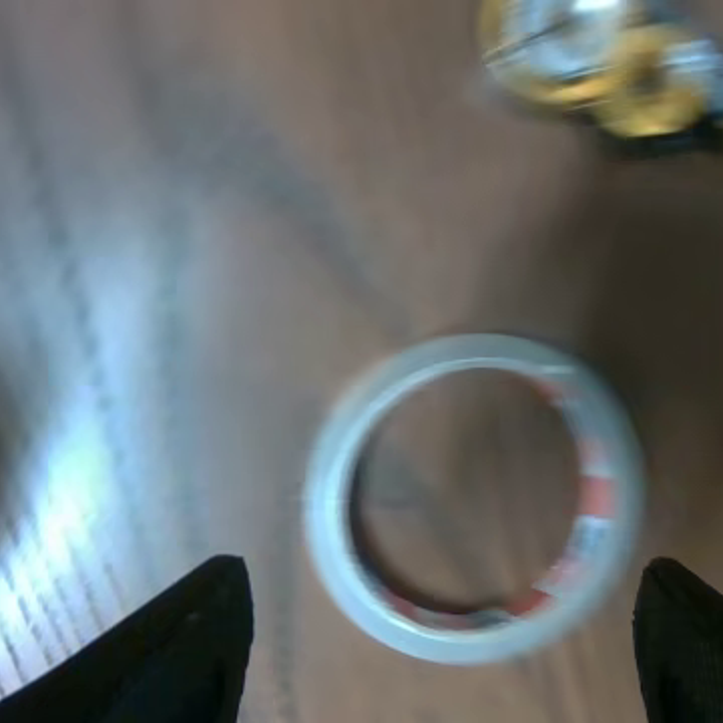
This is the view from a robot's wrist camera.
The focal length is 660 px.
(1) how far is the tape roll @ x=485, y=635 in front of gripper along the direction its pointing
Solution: 2.5 inches
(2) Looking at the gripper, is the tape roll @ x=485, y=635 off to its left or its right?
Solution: Right
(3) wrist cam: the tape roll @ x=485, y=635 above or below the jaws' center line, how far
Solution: 3.2 inches down
